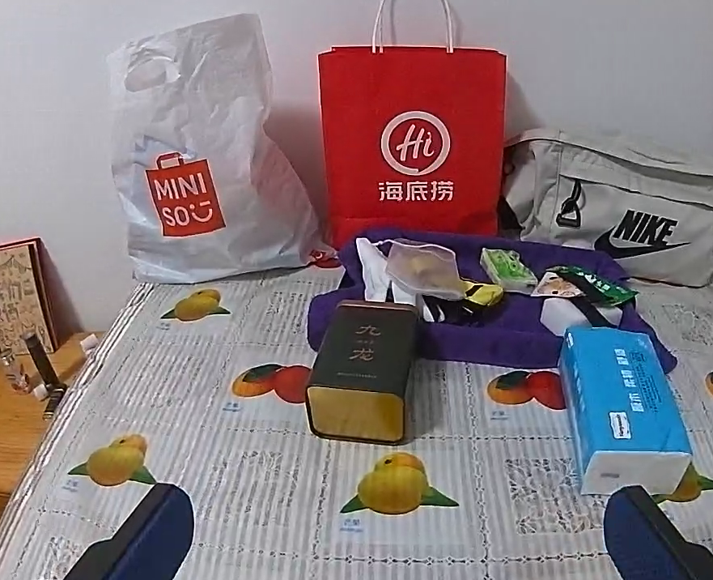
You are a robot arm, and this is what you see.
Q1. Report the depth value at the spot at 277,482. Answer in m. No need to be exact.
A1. 0.37 meters.

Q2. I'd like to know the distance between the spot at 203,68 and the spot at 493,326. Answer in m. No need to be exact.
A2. 0.42 meters.

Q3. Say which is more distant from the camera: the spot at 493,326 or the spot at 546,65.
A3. The spot at 546,65.

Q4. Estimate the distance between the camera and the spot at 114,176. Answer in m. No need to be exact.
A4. 0.58 meters.

